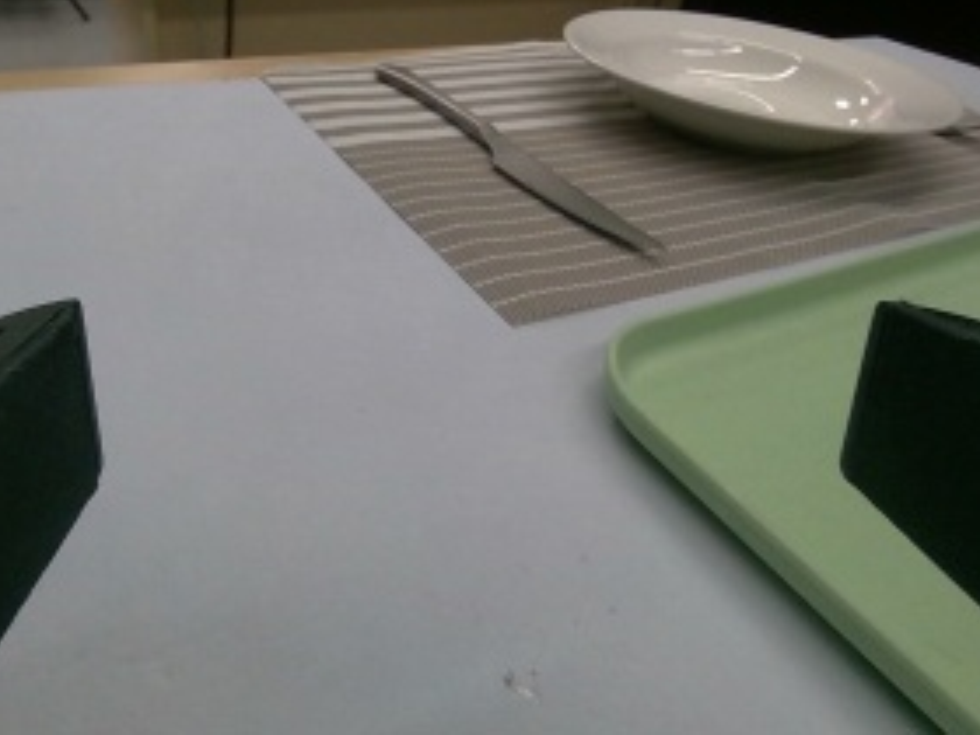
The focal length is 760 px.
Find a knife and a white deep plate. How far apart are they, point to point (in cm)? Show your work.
Knife: at (516, 162), depth ≈ 36.5 cm
White deep plate: at (757, 75), depth ≈ 48.5 cm
Gap across the image ≈ 19.4 cm
Depth gap = 48.5 − 36.5 = 12.0 cm
Total distance = √(gap across the image² + depth gap²) = √(19.4² + 12.0²) = 22.8 cm
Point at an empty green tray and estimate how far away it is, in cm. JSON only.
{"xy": [775, 407], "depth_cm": 22.6}
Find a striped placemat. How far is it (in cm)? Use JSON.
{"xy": [698, 194], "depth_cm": 35.7}
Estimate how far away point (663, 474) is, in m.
0.202
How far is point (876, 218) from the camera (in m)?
0.352
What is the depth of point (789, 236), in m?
0.328
